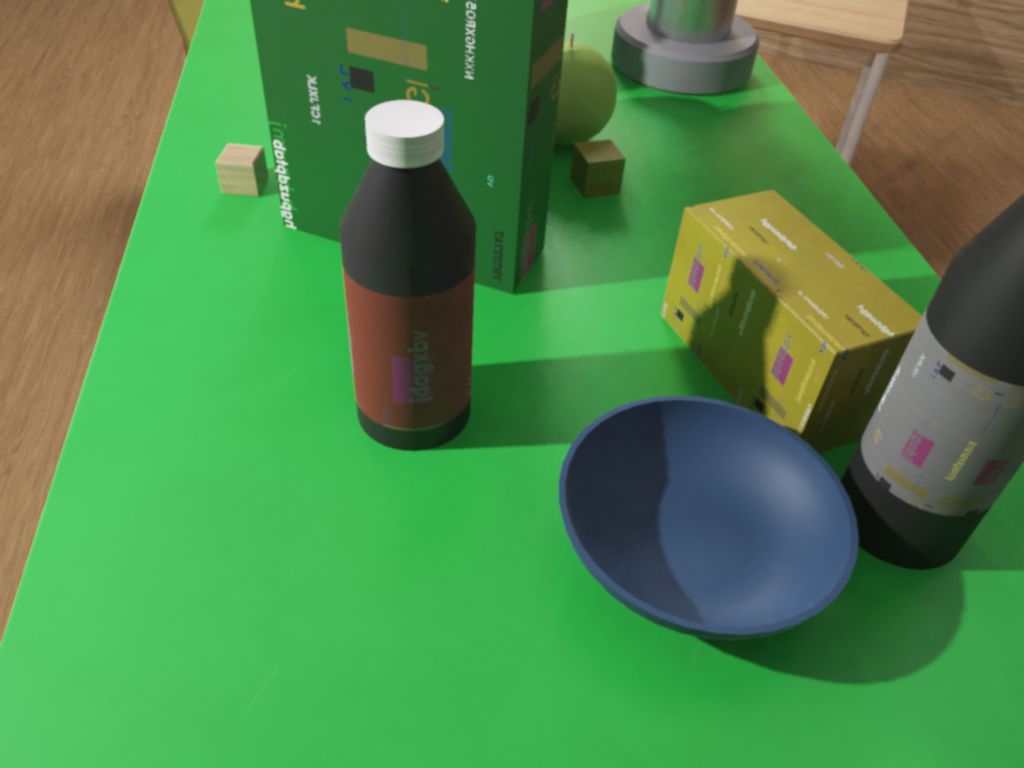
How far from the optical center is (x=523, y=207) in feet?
1.586

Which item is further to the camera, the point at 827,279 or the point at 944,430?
the point at 827,279

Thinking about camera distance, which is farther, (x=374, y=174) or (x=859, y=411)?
(x=859, y=411)

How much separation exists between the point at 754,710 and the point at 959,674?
0.091m

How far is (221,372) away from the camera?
1.497ft

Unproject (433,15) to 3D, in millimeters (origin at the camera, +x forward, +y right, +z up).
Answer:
(422, -39, 182)

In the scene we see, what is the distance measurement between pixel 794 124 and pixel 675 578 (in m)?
0.471

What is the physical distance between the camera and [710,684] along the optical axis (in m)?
0.344

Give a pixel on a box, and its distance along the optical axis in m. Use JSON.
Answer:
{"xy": [785, 317], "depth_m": 0.405}

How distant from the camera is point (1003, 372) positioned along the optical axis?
30.9 centimetres

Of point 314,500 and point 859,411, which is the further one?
point 859,411

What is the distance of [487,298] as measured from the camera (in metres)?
0.515

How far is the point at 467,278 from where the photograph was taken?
370 mm

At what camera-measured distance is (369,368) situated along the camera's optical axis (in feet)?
1.288

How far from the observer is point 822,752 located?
1.070ft

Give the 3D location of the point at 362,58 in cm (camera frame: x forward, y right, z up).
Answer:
(45.3, -7.9, 17.2)

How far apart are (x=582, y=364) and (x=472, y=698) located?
20.3 cm

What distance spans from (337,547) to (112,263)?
167.8 centimetres
